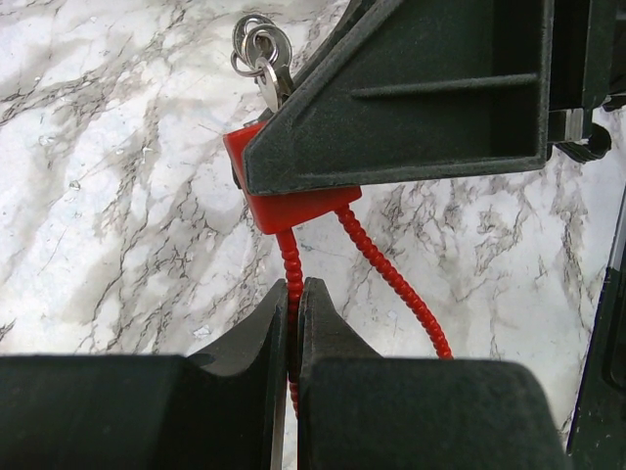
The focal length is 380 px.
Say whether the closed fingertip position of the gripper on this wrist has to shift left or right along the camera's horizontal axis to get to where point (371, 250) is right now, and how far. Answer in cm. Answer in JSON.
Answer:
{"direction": "right", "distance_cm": 2.5}

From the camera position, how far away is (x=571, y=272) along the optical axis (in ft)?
1.14

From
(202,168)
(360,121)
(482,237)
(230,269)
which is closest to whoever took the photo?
(360,121)

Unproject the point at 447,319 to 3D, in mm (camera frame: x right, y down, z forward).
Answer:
(104, 63, 304)

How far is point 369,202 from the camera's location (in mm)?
329

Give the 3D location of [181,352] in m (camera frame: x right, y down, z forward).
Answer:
(-0.090, 0.075, 0.254)

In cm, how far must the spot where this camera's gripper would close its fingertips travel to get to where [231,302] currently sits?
13.7

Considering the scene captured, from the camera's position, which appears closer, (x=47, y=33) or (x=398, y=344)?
(x=398, y=344)

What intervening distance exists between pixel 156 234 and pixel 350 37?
227mm

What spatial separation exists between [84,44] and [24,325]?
239mm

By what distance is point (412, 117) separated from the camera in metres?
0.10

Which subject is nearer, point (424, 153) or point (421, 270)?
point (424, 153)

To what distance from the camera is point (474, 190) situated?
0.36 m

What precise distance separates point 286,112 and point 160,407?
8.0 cm

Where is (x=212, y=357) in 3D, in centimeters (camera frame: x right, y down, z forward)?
(-2.0, 2.3, 7.4)

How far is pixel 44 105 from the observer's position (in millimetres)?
298

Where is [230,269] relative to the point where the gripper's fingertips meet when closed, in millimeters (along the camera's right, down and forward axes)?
(-56, 3, 133)

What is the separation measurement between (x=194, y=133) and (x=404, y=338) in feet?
0.77

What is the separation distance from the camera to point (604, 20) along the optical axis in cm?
10.3

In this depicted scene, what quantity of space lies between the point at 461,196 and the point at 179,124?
256mm

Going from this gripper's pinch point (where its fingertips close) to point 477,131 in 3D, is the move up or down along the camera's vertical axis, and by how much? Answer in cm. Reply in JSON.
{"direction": "up", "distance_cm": 4.9}

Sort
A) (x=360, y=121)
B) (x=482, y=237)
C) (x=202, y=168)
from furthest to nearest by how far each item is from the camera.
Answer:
(x=482, y=237)
(x=202, y=168)
(x=360, y=121)

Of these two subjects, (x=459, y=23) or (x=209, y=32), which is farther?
(x=209, y=32)

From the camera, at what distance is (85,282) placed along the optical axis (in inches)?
10.11

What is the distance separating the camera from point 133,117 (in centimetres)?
31.1

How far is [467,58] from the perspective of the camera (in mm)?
104

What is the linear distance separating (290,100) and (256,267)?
0.20 m
